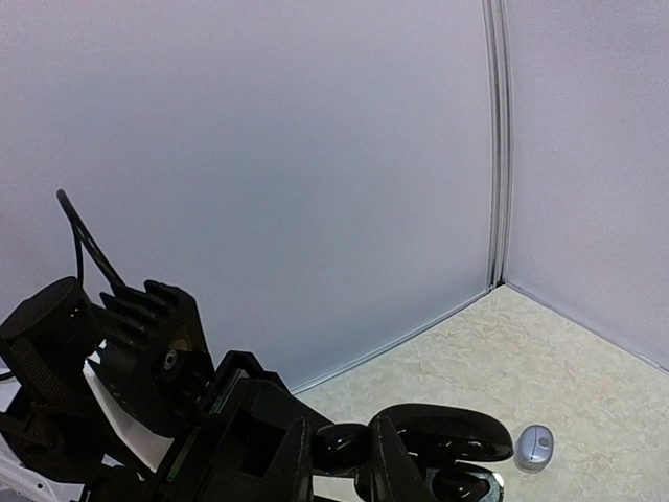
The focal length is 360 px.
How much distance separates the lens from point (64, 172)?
320mm

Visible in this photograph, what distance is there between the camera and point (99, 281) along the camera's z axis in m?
0.371

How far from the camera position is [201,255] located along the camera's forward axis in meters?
0.435

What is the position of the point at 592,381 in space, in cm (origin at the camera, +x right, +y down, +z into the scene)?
(40.1, 20.6, 43.2)

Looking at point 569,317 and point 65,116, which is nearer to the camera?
point 65,116

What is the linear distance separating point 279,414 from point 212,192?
33.8 cm

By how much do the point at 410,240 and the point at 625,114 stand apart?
1.365 ft

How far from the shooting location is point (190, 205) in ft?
1.344

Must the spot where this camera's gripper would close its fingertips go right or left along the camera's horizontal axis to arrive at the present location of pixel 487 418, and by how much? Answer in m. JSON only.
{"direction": "right", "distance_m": 0.050}

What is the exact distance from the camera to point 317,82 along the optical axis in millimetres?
431

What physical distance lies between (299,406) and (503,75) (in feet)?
2.126

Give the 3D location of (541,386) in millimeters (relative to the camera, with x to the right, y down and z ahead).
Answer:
(314, 209, 454)

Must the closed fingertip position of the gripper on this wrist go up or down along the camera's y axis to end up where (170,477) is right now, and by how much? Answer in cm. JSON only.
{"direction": "down", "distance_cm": 4.1}

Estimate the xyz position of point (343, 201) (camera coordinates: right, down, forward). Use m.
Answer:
(0.011, -0.069, 0.510)

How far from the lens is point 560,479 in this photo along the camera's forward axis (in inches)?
12.42

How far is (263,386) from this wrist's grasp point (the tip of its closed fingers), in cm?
6.5

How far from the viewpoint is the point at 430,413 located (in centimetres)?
11.1

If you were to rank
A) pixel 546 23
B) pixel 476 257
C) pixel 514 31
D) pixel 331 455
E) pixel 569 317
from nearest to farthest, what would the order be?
pixel 331 455 → pixel 546 23 → pixel 514 31 → pixel 569 317 → pixel 476 257

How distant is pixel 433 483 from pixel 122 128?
42.5 cm

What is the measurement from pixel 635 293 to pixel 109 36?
831 mm

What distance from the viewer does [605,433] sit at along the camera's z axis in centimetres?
34.7

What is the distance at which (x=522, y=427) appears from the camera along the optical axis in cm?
40.3

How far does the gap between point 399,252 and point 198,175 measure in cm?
34.7

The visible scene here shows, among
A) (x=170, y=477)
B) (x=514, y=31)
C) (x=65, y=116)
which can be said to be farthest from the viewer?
(x=514, y=31)

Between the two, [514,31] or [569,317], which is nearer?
[514,31]

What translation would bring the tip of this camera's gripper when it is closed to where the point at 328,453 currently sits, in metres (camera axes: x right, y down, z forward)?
(-0.003, 0.005, -0.003)

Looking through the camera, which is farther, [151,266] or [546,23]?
[546,23]
